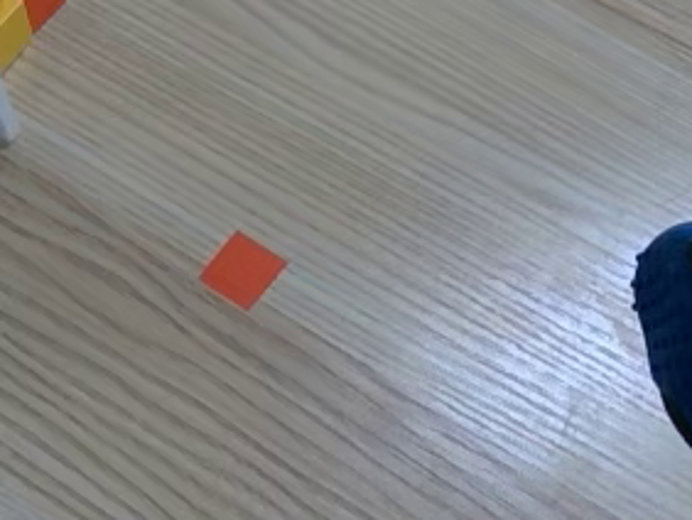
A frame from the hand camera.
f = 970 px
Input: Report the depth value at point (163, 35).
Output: I'd say 33.1 cm.
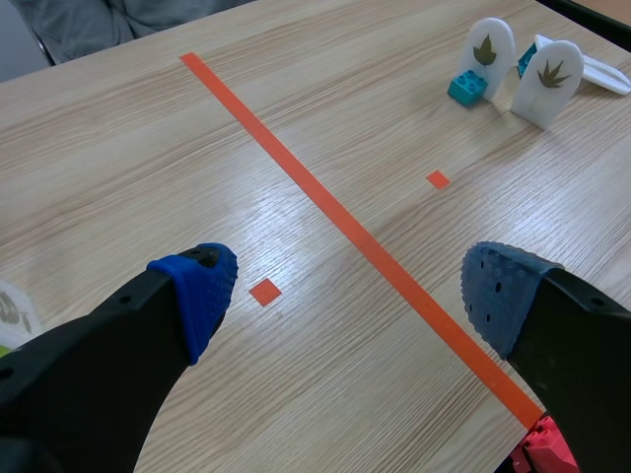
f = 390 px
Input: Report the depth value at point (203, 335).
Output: I'd say 10.9 cm.
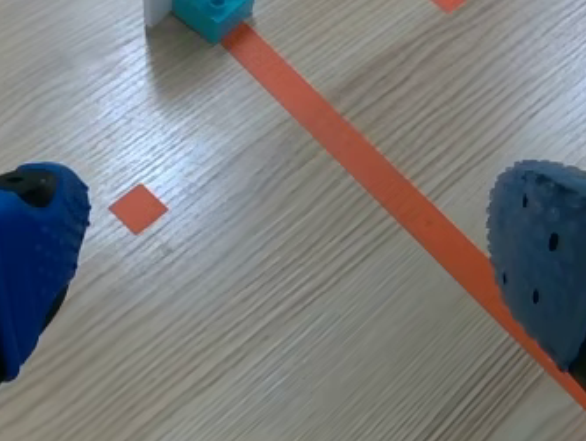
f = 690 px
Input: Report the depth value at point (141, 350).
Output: I'd say 29.3 cm.
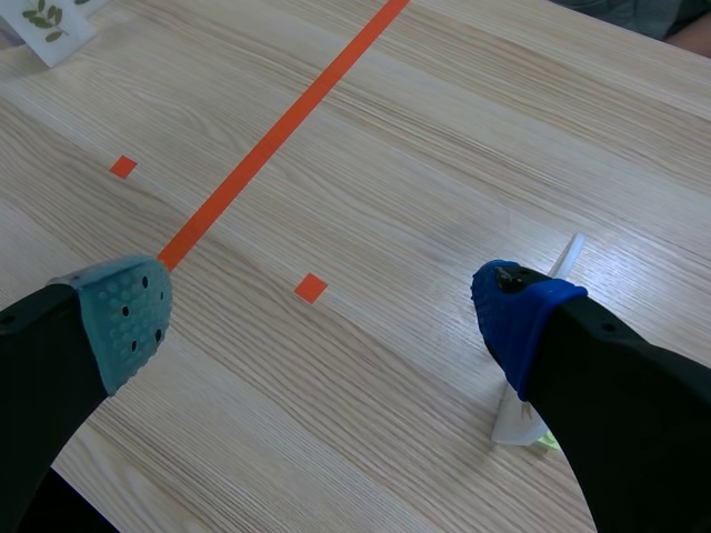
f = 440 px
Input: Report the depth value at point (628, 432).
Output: I'd say 7.2 cm.
